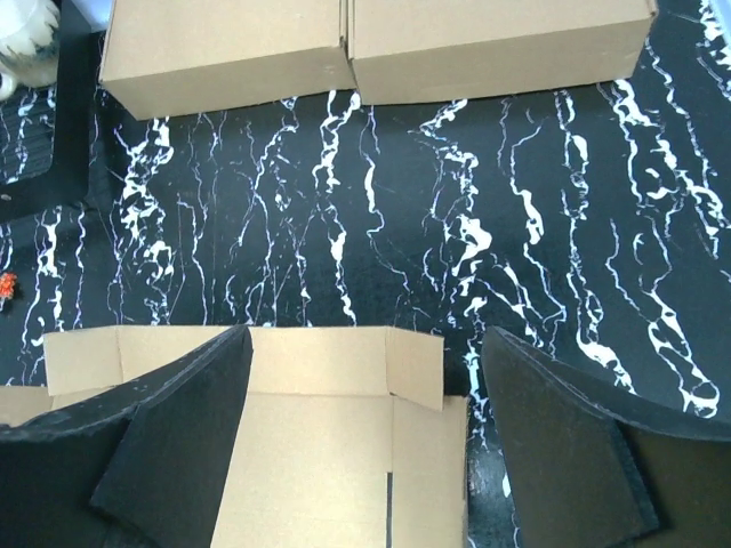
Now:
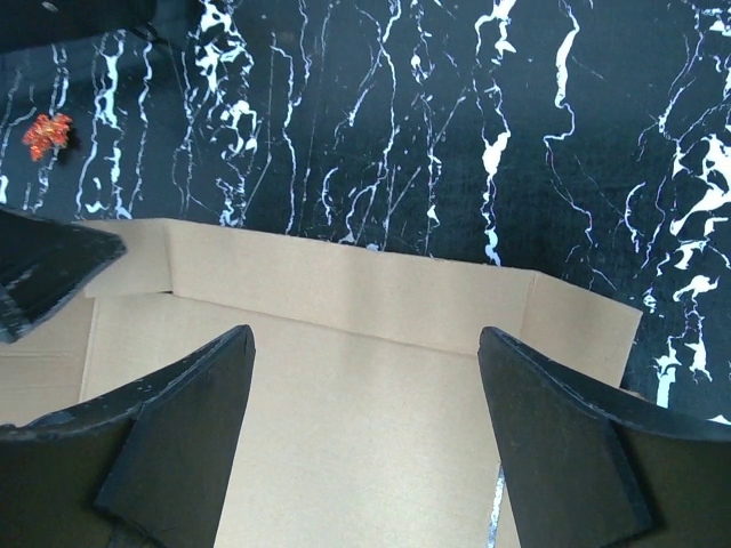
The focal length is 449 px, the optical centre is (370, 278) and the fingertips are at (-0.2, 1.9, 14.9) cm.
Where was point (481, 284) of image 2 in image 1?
[353, 341]
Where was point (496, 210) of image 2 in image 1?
[346, 283]
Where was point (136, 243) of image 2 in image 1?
[88, 343]
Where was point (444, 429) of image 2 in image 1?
[344, 455]
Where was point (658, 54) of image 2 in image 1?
[421, 174]
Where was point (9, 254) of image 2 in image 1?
out of view
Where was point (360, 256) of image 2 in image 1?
[260, 332]
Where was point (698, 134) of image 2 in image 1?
[454, 215]
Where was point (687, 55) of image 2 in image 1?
[436, 173]
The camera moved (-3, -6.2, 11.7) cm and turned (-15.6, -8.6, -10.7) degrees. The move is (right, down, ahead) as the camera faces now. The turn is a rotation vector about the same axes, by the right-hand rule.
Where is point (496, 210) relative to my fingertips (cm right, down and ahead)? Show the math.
Same point in image 1: (346, 283)
Lens distortion: small
Corrected for the turn = (346, 283) rotated by (15.6, 8.6, 10.7) degrees = (425, 160)
Disparity in x = 425 - 496 = -71 px
Pixels from centre = 425 - 370 = 55 px
Depth = (focal length * move right - pixels from centre * move ahead) / disparity = (449 * (-3) - 55 * 11.7) / (-71) = (-1347 - 643.5) / (-71) = -1990.5 / (-71) = 28.0 cm
Right of the camera = (x - centre x) * depth / focal length = (496 - 370) * 28.0 / 449 = 7.9 cm
Down from the camera = (y - centre y) * depth / focal length = (210 - 278) * 28.0 / 449 = -4.2 cm
From the fingertips = (right, down, depth) - fingertips = (7.9, -4.2, 28.0) - (-0.2, 1.9, 14.9) = (8.1, -6.1, 13.1) cm
Would the fingertips close on that exact spot? no
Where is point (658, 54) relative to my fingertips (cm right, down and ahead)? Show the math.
Same point in image 1: (421, 174)
Lens distortion: small
Corrected for the turn = (421, 174) rotated by (15.6, 8.6, 10.7) degrees = (534, 47)
Disparity in x = 534 - 658 = -124 px
Pixels from centre = 534 - 370 = 164 px
Depth = (focal length * move right - pixels from centre * move ahead) / disparity = (449 * (-3) - 164 * 11.7) / (-124) = (-1347 - 1918.8) / (-124) = -3265.8 / (-124) = 26.3 cm
Right of the camera ~ 17.1 cm
Down from the camera ~ -13.3 cm
From the fingertips = (right, down, depth) - fingertips = (17.1, -13.3, 26.3) - (-0.2, 1.9, 14.9) = (17.3, -15.2, 11.4) cm
Would the fingertips close on that exact spot? no
